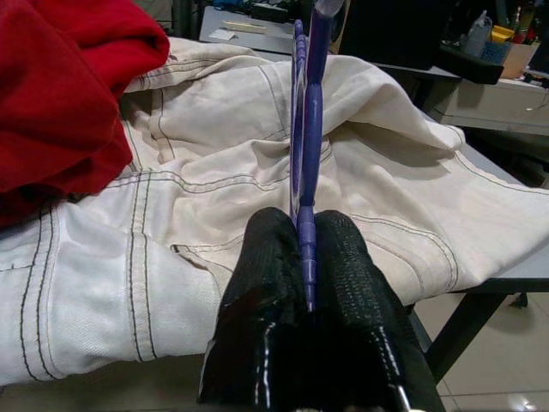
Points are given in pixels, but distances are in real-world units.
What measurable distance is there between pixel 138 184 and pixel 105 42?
0.491 ft

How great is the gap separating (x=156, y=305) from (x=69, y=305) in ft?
0.115

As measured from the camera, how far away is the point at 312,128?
76 mm

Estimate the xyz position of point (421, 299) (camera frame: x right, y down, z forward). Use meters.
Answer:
(0.089, 0.058, 0.200)

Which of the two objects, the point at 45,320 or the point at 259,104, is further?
the point at 259,104

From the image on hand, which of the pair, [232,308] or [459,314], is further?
[459,314]

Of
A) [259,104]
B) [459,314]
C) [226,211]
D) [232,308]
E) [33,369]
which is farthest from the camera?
[459,314]

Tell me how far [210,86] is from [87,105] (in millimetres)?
194

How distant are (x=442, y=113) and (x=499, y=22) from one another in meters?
0.297

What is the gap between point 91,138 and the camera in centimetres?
18.6

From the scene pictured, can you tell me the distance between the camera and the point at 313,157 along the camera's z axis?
0.254ft

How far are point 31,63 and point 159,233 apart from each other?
10.4cm

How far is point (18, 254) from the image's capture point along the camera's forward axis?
16.7 centimetres

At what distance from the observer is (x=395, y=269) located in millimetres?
191

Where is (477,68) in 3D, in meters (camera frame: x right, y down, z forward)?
(0.545, -0.341, 0.894)

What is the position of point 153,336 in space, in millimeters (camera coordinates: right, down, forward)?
(-48, 57, 145)

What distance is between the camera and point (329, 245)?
7.4cm

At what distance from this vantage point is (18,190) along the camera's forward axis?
18.3 cm

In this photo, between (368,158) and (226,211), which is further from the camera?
(368,158)

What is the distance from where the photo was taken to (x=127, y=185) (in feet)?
0.723

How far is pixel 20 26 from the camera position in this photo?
0.523 feet

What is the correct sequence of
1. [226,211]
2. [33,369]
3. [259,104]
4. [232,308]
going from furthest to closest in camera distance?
[259,104] → [226,211] → [33,369] → [232,308]

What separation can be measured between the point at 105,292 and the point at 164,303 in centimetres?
2.6
